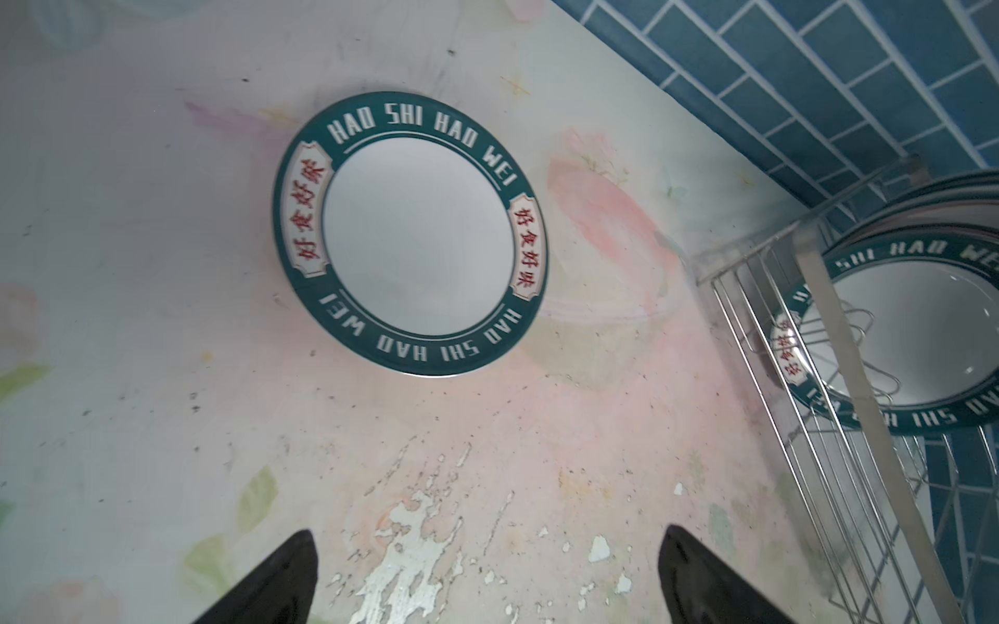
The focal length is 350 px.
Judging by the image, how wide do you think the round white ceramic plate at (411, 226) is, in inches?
Just about 6.9 in.

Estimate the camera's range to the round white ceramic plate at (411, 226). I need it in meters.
Close to 0.249 m.

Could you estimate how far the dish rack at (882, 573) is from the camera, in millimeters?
It's about 442 mm away.

